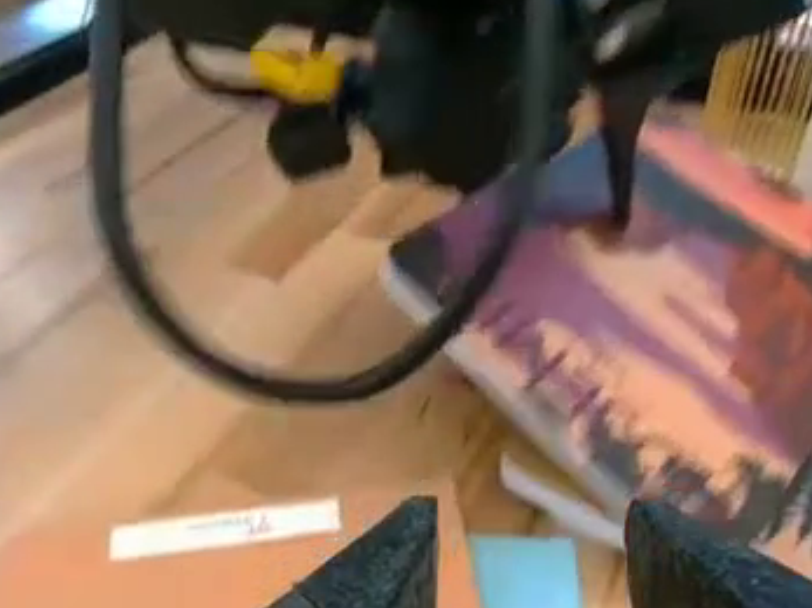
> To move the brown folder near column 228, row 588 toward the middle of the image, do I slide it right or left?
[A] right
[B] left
[A] right
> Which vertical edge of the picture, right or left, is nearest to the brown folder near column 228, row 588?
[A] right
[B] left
[B] left
